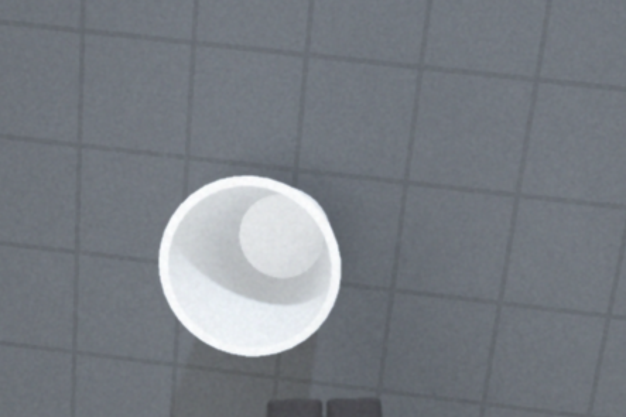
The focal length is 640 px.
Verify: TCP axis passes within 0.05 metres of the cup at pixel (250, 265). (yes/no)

No.

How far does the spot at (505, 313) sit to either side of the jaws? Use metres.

0.090 metres to the right, roughly.

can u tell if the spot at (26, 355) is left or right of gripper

I'm going with left.

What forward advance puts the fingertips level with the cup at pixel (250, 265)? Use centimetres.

Approximately 17.5 centimetres.

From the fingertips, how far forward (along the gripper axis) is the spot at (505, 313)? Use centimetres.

Close to 15.7 centimetres.

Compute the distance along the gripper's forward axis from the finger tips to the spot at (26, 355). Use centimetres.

Roughly 16.5 centimetres.

